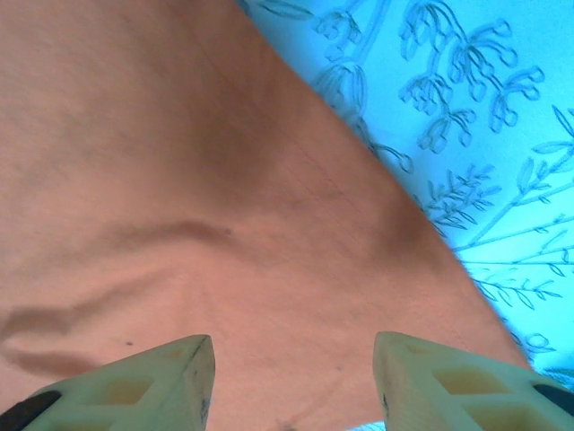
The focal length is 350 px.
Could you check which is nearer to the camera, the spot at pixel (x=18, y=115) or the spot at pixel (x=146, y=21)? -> The spot at pixel (x=146, y=21).
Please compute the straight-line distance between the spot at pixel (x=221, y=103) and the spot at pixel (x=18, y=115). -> 3.0 inches.
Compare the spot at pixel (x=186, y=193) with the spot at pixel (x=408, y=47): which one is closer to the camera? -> The spot at pixel (x=408, y=47).
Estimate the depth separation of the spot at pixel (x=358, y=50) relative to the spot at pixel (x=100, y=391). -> 0.9 inches.
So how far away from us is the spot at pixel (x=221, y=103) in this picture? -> 4.0 inches.
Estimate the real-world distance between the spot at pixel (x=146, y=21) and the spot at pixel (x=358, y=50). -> 2.3 inches.
